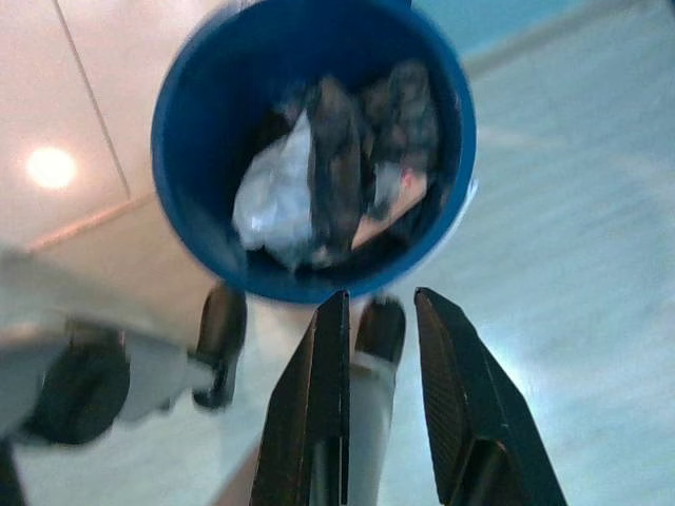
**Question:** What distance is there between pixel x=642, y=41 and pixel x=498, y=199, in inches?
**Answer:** 12.5 in

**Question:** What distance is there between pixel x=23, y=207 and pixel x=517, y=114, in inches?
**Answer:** 31.9 in

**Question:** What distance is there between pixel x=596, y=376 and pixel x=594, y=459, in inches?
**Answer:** 4.4 in

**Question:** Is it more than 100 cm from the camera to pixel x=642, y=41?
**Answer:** no

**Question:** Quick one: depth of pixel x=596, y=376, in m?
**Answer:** 0.606 m

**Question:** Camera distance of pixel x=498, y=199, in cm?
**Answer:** 63.9 cm

